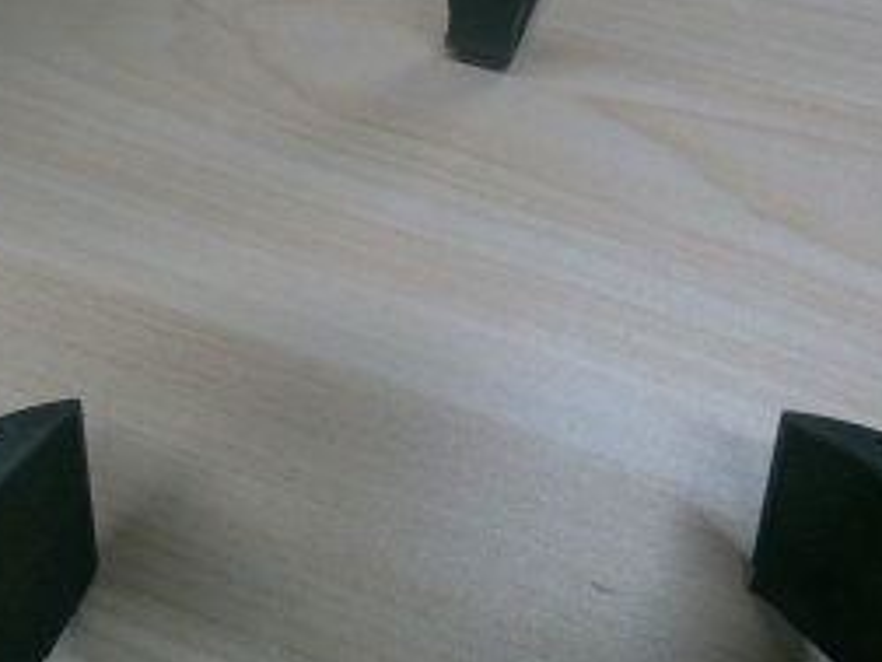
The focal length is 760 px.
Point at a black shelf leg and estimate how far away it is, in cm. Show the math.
Pixel: (495, 12)
Endpoints: (449, 19), (530, 19)
Span in pixels = 530 - 449 = 81 px
True span ≈ 1.9 cm
Distance = focal length · true span / span in pixels = 760 · 1.9 / 81 = 17.8 cm
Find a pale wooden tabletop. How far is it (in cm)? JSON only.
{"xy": [365, 281], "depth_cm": 15.4}
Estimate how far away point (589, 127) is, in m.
0.176
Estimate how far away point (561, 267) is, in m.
0.157
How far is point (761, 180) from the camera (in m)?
0.168
